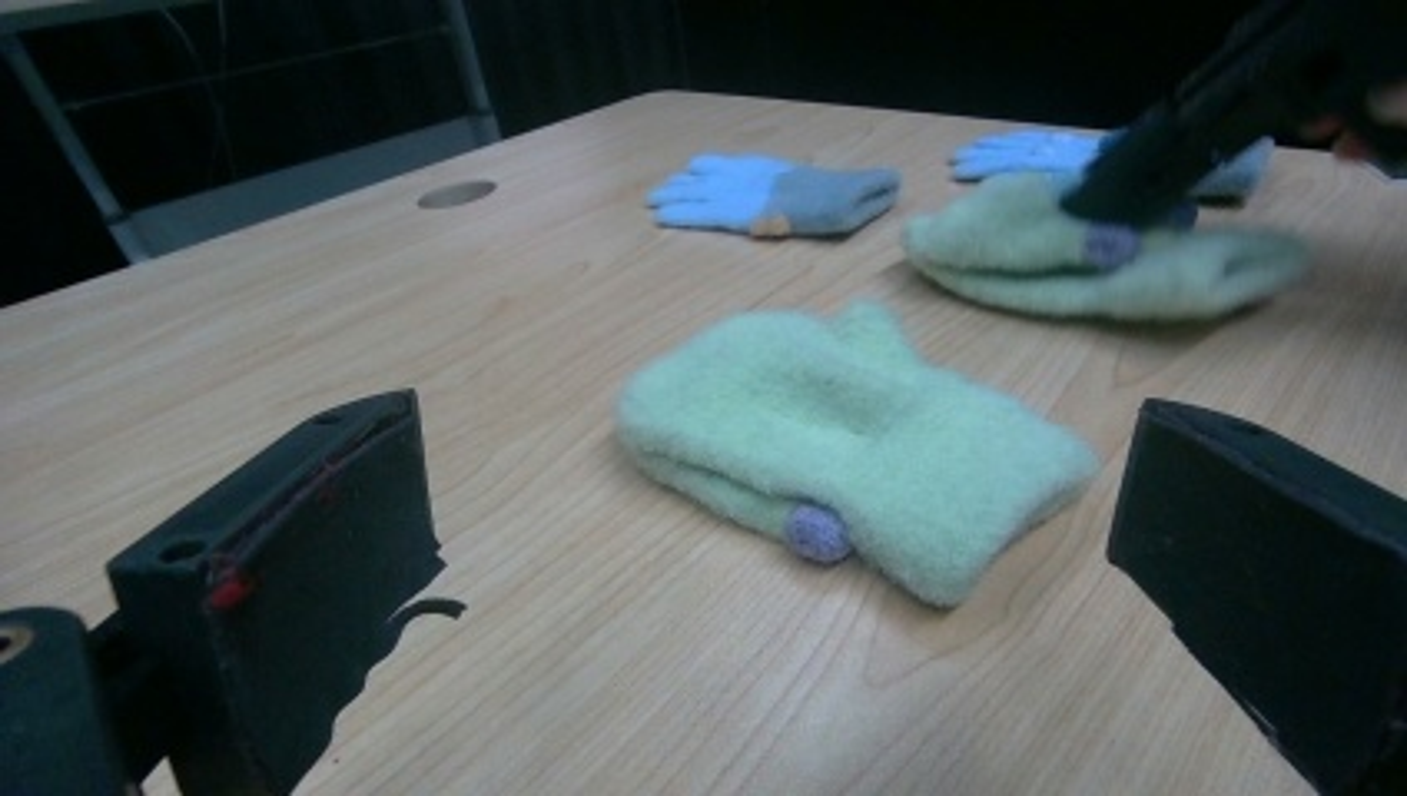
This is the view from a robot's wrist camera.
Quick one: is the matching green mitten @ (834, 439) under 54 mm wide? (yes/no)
No.
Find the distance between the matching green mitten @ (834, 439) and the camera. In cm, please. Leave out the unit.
17.9
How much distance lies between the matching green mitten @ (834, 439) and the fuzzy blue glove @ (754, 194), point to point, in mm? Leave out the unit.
208
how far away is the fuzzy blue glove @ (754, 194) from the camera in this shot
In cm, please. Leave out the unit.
35.5
